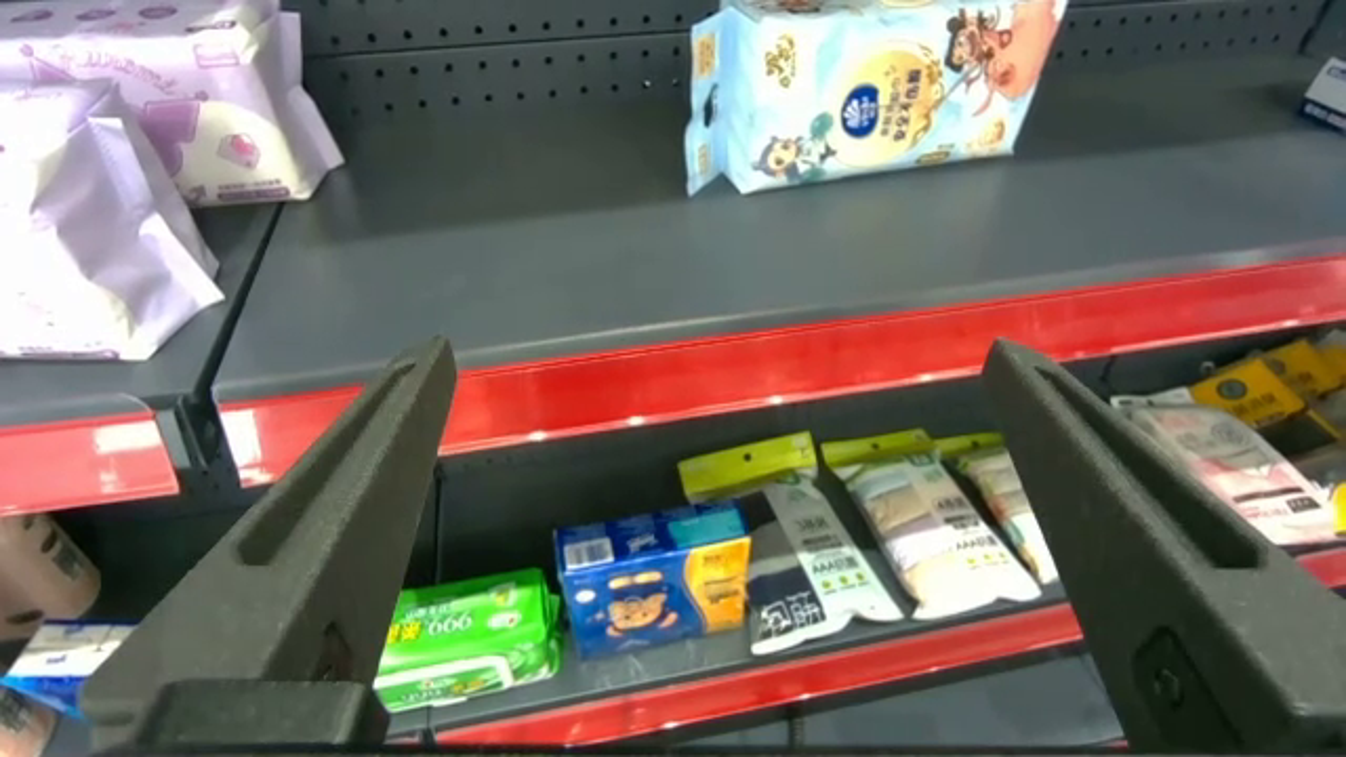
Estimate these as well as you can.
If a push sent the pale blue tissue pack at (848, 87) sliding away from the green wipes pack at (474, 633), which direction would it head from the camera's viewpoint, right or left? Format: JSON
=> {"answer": "right"}
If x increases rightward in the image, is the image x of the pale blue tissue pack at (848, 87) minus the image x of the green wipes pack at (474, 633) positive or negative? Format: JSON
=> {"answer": "positive"}
